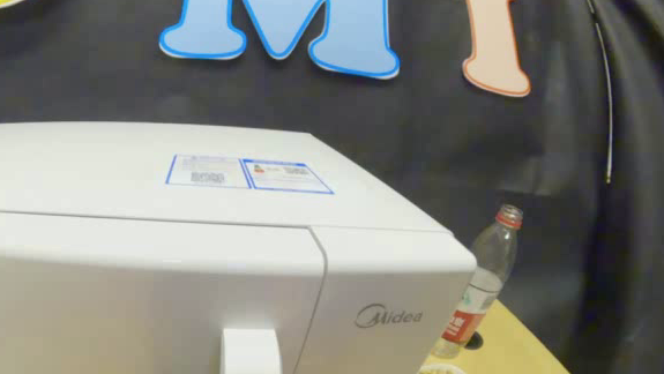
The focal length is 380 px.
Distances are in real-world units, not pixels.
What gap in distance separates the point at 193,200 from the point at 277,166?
0.09 m

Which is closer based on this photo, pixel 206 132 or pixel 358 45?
pixel 206 132

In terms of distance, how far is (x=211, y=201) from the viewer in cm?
15.2

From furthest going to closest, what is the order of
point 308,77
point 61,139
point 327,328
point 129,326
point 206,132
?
1. point 308,77
2. point 206,132
3. point 61,139
4. point 327,328
5. point 129,326

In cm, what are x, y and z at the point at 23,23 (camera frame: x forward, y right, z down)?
(32.0, -37.6, -27.4)

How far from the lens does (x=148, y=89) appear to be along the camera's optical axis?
0.43 metres

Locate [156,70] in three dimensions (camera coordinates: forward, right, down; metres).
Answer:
(0.432, -0.221, -0.184)

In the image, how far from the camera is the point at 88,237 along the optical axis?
0.332 ft

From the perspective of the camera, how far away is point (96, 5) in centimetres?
36.4

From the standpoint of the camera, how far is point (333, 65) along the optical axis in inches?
20.63

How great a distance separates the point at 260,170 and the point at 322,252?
0.10 m

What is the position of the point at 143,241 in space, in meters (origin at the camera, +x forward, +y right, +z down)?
(0.108, -0.061, 0.020)

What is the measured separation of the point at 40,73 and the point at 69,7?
114mm

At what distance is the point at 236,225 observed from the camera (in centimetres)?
13.5

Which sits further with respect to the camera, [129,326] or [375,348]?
[375,348]

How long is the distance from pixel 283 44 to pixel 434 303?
453 millimetres

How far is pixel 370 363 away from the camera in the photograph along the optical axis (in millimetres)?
158

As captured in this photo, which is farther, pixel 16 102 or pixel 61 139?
pixel 16 102

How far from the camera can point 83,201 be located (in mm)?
125

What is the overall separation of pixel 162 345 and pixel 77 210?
0.227 feet

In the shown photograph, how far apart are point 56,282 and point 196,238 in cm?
5.3

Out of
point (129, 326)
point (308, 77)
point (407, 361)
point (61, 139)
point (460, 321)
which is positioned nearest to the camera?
point (129, 326)

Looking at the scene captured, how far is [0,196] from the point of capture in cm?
11.0
